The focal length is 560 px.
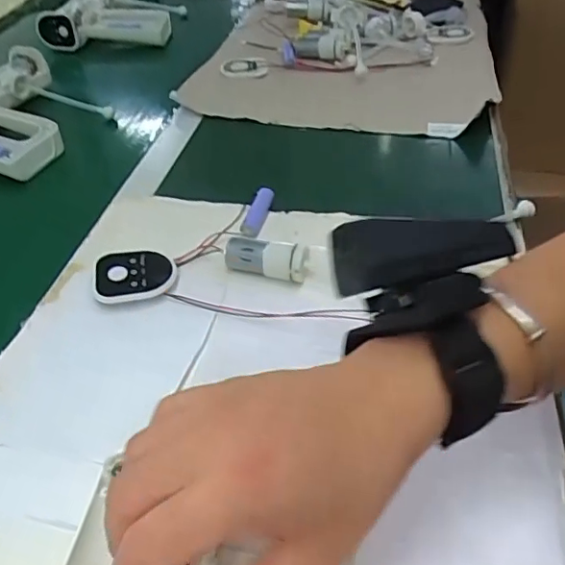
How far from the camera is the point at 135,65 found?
2.760 feet

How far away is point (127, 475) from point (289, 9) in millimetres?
722

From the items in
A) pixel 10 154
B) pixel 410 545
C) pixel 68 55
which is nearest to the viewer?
pixel 410 545

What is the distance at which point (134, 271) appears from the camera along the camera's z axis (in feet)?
1.31

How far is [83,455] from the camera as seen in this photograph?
30.6 cm

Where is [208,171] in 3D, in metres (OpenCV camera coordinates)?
(-0.085, -0.128, 0.652)

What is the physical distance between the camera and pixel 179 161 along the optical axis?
64.9 cm

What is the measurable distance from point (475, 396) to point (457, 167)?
405mm

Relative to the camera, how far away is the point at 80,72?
2.783ft

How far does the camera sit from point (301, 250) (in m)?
0.40

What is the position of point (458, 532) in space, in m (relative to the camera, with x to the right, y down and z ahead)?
(0.086, 0.122, 0.275)

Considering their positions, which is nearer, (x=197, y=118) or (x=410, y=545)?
(x=410, y=545)

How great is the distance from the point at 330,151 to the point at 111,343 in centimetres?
32.9

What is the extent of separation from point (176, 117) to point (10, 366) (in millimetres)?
353

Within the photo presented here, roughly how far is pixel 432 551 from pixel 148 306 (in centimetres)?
23.0

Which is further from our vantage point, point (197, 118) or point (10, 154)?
point (197, 118)

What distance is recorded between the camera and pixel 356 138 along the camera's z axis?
1.874ft

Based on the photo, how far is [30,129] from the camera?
59.7cm

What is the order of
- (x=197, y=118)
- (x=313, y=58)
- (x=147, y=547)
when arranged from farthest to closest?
(x=313, y=58), (x=197, y=118), (x=147, y=547)

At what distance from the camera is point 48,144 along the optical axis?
564 millimetres

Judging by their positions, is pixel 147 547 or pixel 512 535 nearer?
pixel 147 547

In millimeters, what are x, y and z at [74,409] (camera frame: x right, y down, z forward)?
(-120, 73, 324)

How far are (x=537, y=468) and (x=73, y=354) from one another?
273 mm
